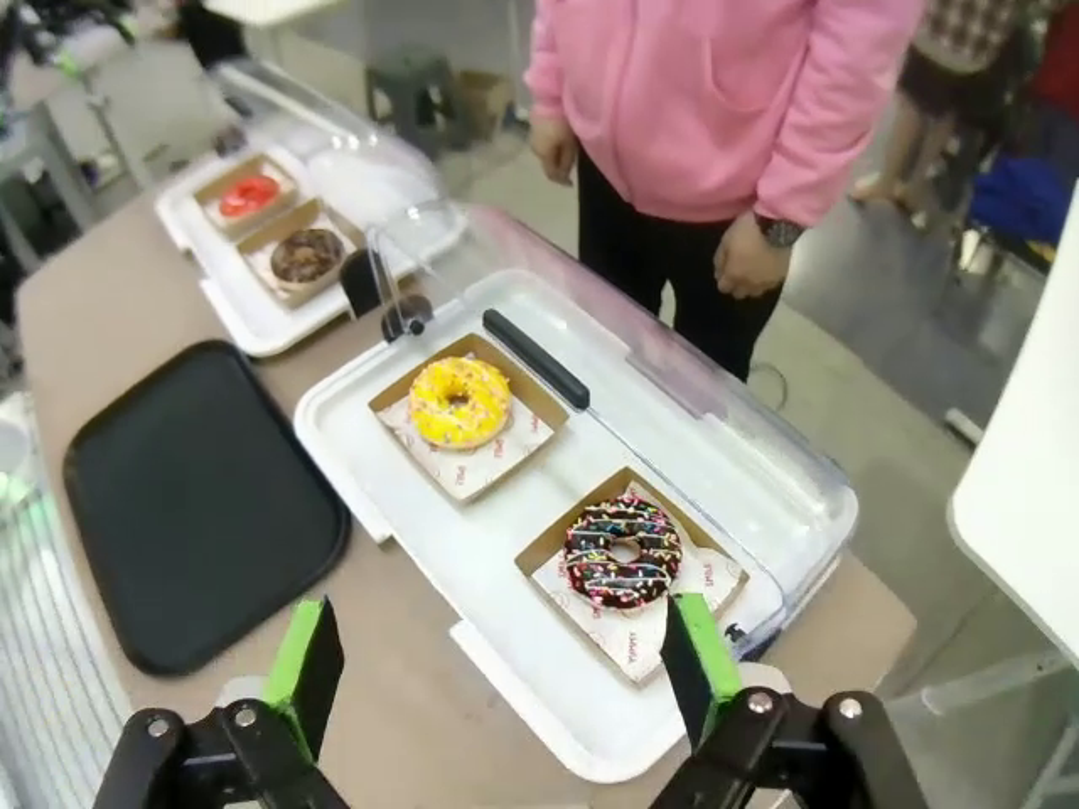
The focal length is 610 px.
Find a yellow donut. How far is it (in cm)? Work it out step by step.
Position in the image: (459, 396)
Edges: (410, 403), (509, 403)
Apparent span = 509 - 410 = 99 px
Physical span ≈ 9.1 cm
Distance from the camera = focal length * physical span / apparent span = 610 * 9.1 / 99 = 56.1 cm
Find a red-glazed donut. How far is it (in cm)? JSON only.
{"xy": [253, 192], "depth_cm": 79.1}
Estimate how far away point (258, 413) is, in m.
0.628
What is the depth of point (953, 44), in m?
1.078
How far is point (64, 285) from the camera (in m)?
0.821
